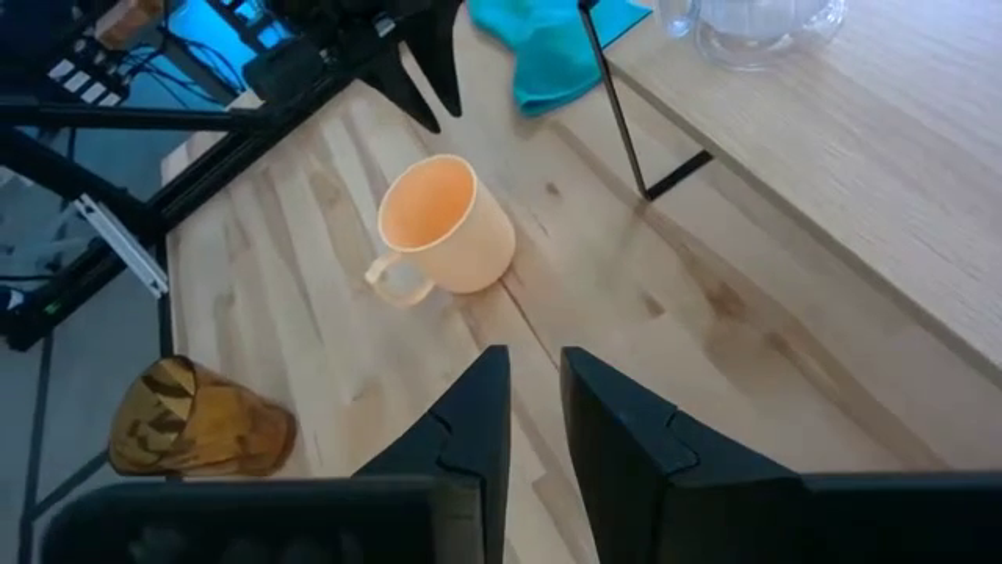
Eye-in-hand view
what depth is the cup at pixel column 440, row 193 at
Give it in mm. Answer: 418 mm
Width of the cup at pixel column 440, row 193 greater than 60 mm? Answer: Yes
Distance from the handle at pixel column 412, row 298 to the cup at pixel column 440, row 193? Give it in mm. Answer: 101 mm
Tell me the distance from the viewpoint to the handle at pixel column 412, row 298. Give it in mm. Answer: 459 mm
